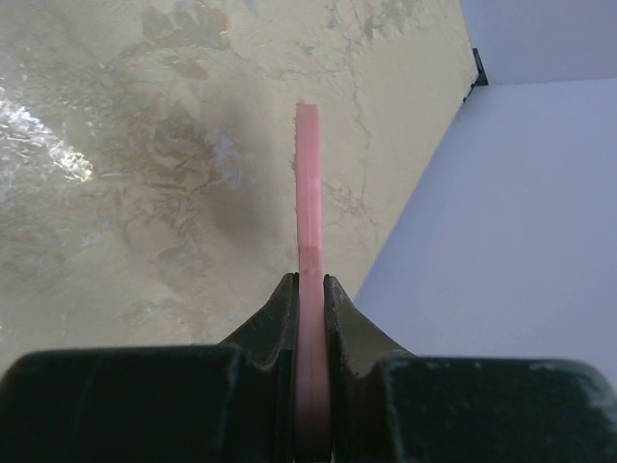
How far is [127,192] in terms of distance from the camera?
22.6cm

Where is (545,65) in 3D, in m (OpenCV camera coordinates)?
(0.306, -0.230, 0.500)

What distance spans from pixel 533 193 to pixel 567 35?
204mm

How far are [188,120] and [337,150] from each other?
0.147 metres

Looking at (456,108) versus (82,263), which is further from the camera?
(456,108)

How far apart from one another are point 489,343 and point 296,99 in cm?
28.8

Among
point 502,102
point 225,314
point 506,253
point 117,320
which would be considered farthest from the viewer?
point 502,102

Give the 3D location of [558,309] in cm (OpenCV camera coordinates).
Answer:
(22.8, 6.7, 35.2)

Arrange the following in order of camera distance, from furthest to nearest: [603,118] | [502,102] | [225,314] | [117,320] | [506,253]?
[502,102] → [603,118] → [506,253] → [225,314] → [117,320]

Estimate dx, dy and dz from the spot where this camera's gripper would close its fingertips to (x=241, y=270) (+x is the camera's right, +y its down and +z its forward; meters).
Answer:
(-0.057, 0.008, 0.148)

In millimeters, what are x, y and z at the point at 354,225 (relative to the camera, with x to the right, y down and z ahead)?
(39, -12, 389)

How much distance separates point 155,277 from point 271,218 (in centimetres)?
10.1

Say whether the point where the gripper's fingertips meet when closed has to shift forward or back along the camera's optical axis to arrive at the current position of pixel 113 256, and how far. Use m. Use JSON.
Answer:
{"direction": "forward", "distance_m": 0.078}

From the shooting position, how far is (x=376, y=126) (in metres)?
0.382

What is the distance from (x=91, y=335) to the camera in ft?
0.743

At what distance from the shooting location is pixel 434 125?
46.4 cm

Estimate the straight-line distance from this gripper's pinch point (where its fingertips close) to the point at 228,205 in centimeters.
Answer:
14.8

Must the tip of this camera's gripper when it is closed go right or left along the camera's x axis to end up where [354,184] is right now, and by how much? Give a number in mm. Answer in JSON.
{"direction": "right", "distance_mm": 39}

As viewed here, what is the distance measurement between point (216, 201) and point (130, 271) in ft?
0.241

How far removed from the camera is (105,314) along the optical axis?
0.757 feet

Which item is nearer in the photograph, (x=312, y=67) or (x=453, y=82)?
(x=312, y=67)

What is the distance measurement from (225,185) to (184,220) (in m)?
0.039

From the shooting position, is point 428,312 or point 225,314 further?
point 428,312

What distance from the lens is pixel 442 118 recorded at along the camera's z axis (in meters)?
0.474

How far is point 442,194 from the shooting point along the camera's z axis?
491mm

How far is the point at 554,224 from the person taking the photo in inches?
15.72

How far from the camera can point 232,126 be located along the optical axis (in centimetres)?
26.7
